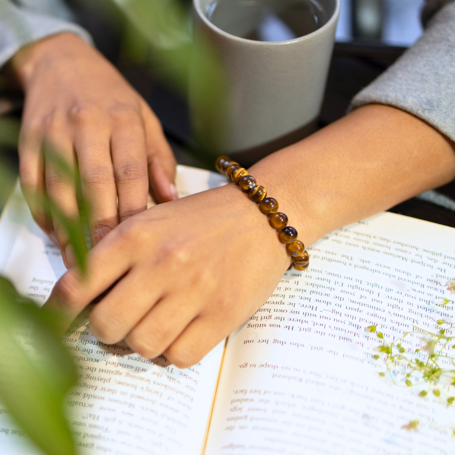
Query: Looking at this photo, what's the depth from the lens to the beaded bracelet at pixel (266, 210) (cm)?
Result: The camera is 25.3 cm from the beaded bracelet at pixel (266, 210).
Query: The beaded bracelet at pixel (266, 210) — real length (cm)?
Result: It comes to about 6.3 cm.
